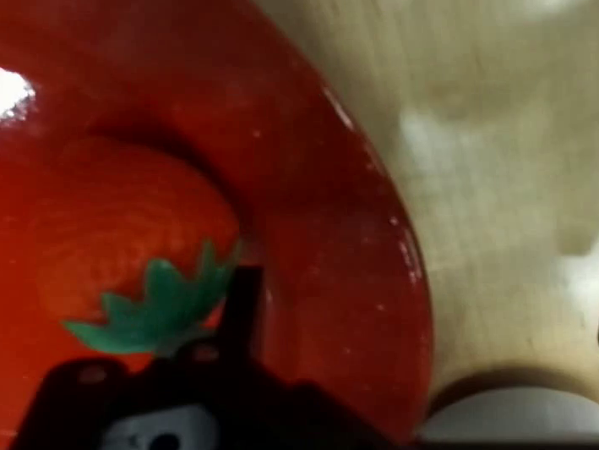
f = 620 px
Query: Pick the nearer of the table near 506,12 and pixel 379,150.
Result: The table near 506,12.
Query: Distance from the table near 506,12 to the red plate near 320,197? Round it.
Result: 6 centimetres.
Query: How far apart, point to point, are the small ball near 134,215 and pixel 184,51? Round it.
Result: 4 centimetres.
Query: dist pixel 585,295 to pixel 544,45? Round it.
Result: 8 centimetres.
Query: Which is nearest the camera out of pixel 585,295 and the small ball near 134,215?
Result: The small ball near 134,215.
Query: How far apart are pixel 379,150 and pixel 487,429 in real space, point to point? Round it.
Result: 9 centimetres.
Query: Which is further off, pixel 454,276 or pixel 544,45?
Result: Pixel 454,276.
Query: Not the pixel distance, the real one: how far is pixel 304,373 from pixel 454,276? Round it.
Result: 5 centimetres.
